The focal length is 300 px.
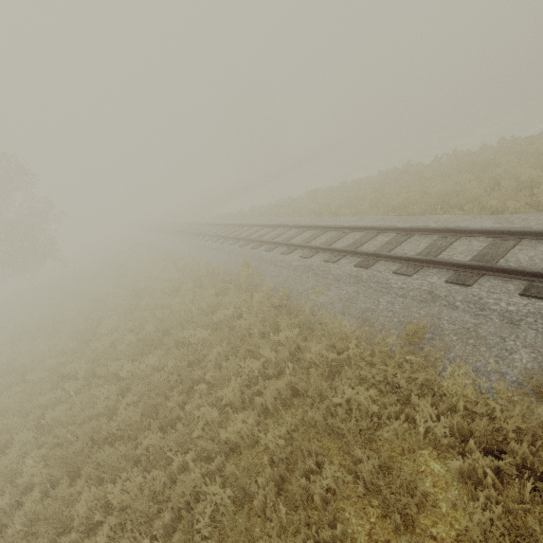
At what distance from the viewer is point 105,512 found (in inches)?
183

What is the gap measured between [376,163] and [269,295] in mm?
24130

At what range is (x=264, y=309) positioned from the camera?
816 cm

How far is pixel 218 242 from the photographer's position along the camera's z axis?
54.9 ft

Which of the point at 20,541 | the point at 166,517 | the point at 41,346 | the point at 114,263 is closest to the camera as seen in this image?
the point at 166,517

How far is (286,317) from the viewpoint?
7184mm

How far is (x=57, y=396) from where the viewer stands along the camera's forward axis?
7.94m

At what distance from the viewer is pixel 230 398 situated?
5.42 metres

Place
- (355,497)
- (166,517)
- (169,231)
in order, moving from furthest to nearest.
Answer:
(169,231) > (166,517) > (355,497)

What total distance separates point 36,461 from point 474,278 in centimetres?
947

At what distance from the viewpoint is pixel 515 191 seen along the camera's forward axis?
29.3ft

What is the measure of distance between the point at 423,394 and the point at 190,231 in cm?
1998

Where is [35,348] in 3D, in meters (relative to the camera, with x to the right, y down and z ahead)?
(-9.39, 3.07, 12.25)

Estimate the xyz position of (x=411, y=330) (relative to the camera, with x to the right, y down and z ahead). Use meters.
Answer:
(2.27, 0.95, 4.81)

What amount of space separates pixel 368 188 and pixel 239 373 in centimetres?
1357

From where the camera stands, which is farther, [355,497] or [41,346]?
[41,346]

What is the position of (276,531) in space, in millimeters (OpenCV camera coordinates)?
(60, 3119, 3556)

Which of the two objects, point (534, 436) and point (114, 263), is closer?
point (534, 436)

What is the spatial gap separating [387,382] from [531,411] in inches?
76.2

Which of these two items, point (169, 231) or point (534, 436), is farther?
point (169, 231)
